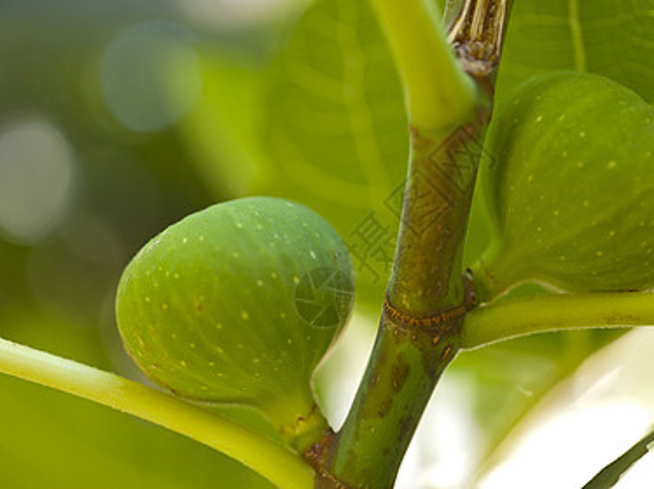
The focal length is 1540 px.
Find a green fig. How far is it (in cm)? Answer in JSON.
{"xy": [238, 304], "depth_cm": 22.2}
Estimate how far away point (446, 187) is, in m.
0.20
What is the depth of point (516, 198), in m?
0.23
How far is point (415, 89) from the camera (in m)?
0.20
